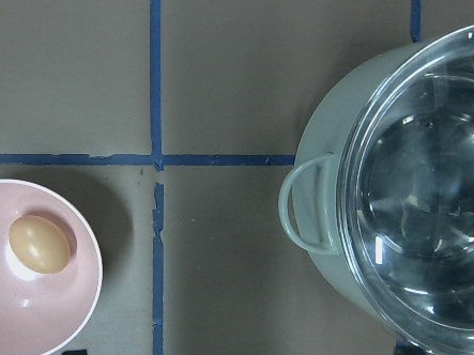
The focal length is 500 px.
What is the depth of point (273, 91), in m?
0.46
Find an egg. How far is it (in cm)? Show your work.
Pixel: (40, 243)
Edge pixels: (15, 220), (63, 268)
Size in the image = √((63 − 15)² + (268 − 220)²) = 68 px
Real size ≈ 5.8 cm
Distance = focal length × real size / size in the image = 500 × 5.8 / 68 = 42.6 cm
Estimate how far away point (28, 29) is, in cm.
44.7
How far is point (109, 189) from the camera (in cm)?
46.2
